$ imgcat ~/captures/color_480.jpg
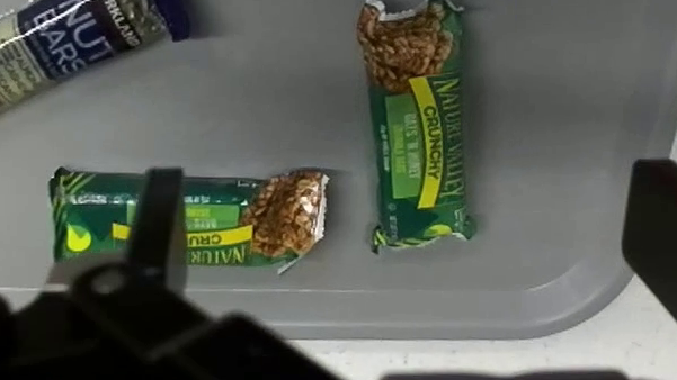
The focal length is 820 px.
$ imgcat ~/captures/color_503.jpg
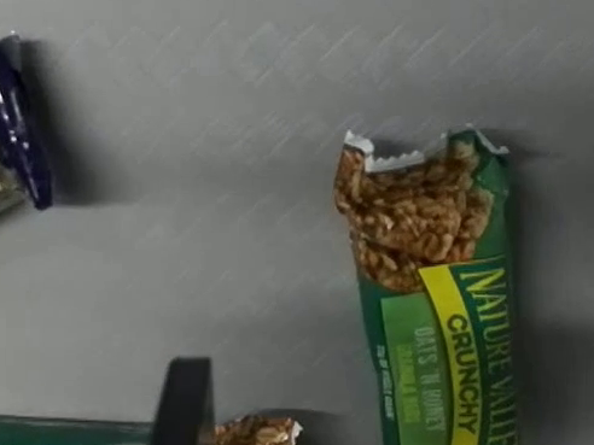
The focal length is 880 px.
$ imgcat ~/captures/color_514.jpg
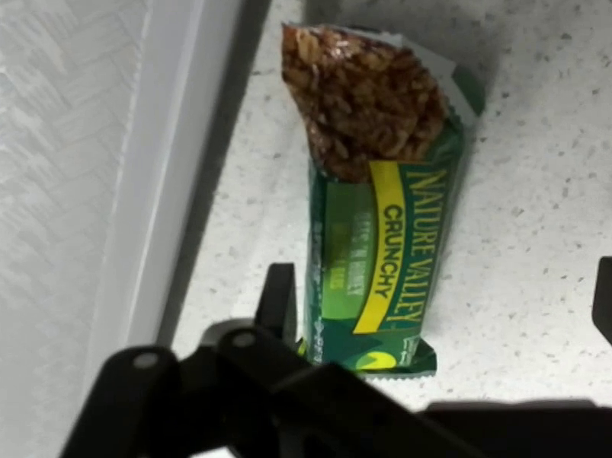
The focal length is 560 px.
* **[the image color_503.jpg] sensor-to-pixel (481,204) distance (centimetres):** 23.3
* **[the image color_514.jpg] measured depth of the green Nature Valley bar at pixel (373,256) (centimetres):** 16.7
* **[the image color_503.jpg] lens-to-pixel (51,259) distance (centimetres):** 26.1
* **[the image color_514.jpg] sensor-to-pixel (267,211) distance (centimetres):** 18.2
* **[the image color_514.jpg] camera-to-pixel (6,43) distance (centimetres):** 14.3
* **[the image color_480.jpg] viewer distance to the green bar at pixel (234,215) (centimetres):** 39.0
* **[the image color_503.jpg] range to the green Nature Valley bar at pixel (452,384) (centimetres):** 24.3
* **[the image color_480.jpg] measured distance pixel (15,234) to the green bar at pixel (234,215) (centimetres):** 11.6
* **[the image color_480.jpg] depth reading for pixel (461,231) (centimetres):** 42.5
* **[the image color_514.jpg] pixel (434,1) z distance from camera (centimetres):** 14.5
